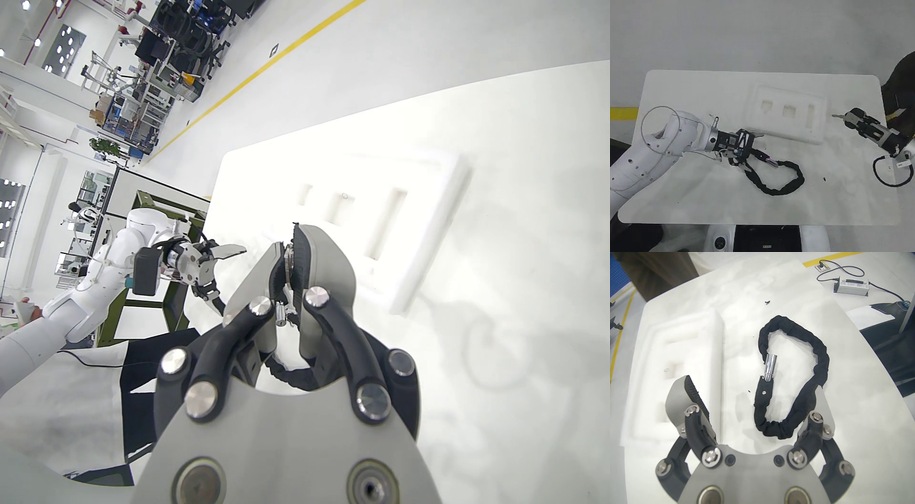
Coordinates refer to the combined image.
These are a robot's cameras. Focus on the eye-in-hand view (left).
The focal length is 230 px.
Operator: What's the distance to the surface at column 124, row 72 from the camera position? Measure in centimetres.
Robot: ~454.4 cm
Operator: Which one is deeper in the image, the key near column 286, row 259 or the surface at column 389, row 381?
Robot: The key near column 286, row 259
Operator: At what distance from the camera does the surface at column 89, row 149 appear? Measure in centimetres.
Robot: ~496.8 cm
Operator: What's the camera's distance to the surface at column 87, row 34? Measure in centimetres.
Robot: ~417.7 cm
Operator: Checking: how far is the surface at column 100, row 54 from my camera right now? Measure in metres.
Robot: ~4.406 m
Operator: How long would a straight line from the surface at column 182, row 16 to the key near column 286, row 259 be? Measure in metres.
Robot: ~5.030 m
